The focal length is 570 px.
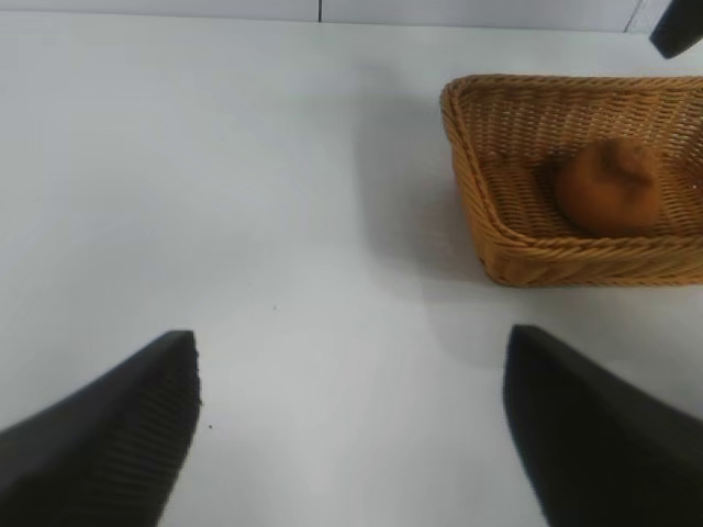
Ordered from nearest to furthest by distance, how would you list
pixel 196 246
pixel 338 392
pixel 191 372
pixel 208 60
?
pixel 191 372 → pixel 338 392 → pixel 196 246 → pixel 208 60

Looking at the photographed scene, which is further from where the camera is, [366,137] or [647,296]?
[366,137]

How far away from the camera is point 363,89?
60.2cm

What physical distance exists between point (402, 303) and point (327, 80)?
288 millimetres

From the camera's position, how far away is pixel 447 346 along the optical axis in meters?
0.415

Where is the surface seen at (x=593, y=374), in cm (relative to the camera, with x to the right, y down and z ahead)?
(3.9, 2.1, 9.6)

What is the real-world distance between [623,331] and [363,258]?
0.683ft

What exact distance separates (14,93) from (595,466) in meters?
0.613

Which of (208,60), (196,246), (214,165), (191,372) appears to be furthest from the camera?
(208,60)

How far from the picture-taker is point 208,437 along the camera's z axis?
356mm

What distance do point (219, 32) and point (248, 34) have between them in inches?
1.30

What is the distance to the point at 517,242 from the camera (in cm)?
36.6

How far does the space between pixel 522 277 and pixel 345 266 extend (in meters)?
0.136

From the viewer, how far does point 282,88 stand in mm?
591

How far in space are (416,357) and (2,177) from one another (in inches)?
14.68

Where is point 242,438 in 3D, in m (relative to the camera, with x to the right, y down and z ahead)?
(-0.073, 0.119, 0.358)

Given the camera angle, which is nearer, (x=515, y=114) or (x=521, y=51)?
(x=515, y=114)

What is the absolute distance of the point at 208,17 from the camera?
2.166 ft

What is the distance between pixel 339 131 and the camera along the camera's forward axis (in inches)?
21.89

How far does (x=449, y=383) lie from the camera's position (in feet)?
1.300

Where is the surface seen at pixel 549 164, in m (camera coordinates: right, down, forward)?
(0.177, -0.079, 0.528)

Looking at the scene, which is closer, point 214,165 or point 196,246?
point 196,246

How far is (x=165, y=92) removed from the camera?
56.7cm
